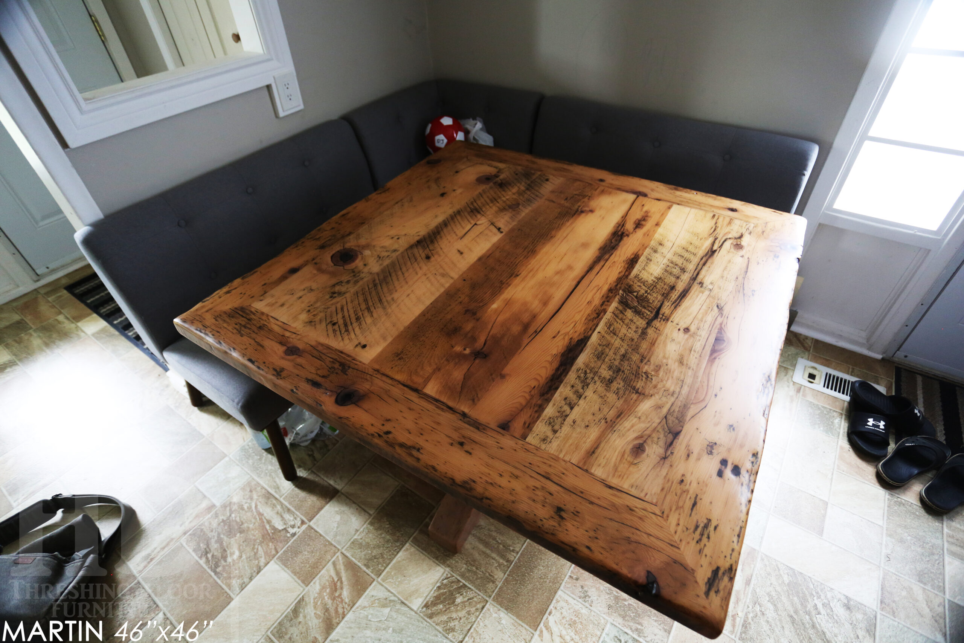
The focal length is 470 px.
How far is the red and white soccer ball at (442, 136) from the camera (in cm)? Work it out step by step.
Edge pixels: (425, 142), (462, 126)
Actual span: about 19.0 cm
Span in pixels = sqrt((462 - 425)^2 + (142 - 126)^2) = 40 px
Distance from the camera = focal length * actual span / span in pixels = 470 * 19.0 / 40 = 223.2 cm
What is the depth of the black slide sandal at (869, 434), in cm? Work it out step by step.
Edge pixels: (870, 413), (870, 455)
Actual span: about 15.3 cm
Span in pixels = 455 - 413 = 42 px
Distance from the camera = focal length * actual span / span in pixels = 470 * 15.3 / 42 = 171.2 cm
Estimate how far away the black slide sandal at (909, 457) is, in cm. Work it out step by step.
Edge pixels: (878, 474), (943, 442)
Actual span: about 24.6 cm
Span in pixels = sqrt((943 - 878)^2 + (474 - 442)^2) = 72 px
Distance from the camera = focal length * actual span / span in pixels = 470 * 24.6 / 72 = 160.6 cm
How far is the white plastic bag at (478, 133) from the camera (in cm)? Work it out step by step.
Edge pixels: (460, 120), (493, 145)
Actual span: about 19.7 cm
Span in pixels = sqrt((493 - 460)^2 + (145 - 120)^2) = 41 px
Distance from the camera = focal length * actual span / span in pixels = 470 * 19.7 / 41 = 225.8 cm
